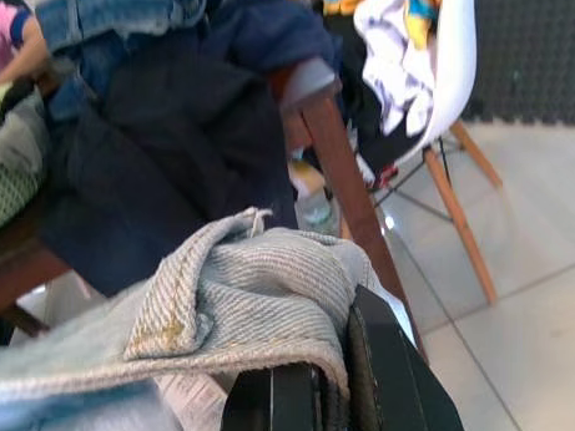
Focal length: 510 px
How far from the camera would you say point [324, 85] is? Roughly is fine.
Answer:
54 cm
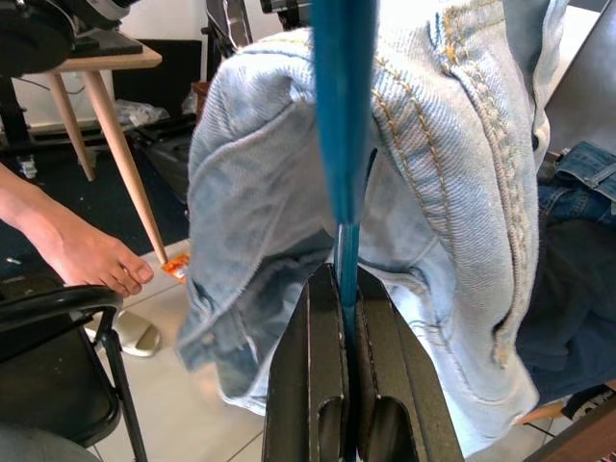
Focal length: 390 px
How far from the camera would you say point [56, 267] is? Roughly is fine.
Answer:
53 cm
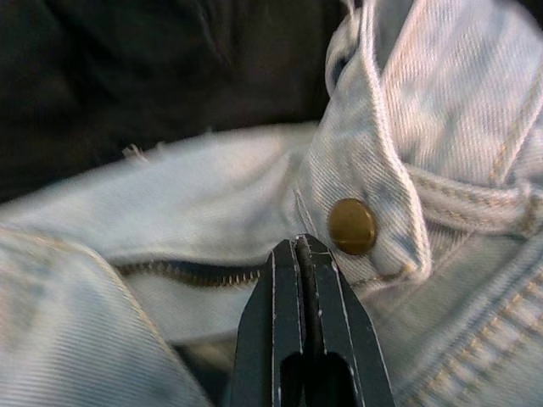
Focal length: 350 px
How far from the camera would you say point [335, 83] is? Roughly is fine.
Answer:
12 cm
